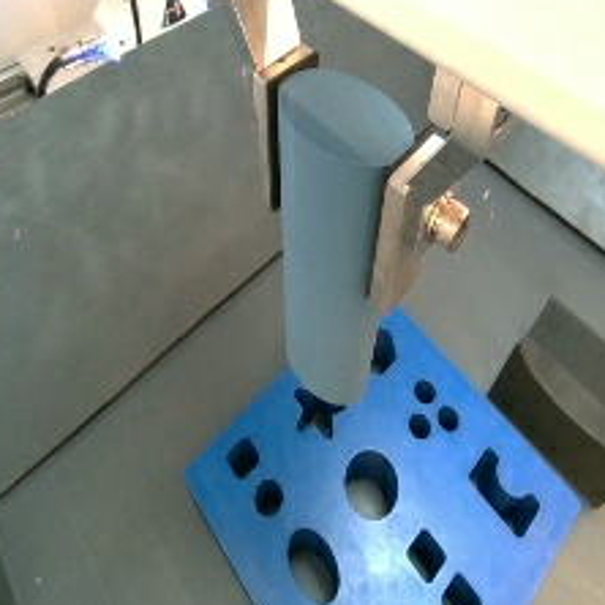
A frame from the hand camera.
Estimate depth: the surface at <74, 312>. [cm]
39.5 centimetres
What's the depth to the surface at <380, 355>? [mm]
430 millimetres
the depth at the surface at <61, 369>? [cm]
39.1 centimetres
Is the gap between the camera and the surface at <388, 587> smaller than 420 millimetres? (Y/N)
Y
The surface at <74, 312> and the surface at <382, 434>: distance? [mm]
291 millimetres
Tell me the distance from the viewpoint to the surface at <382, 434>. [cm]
35.3 centimetres
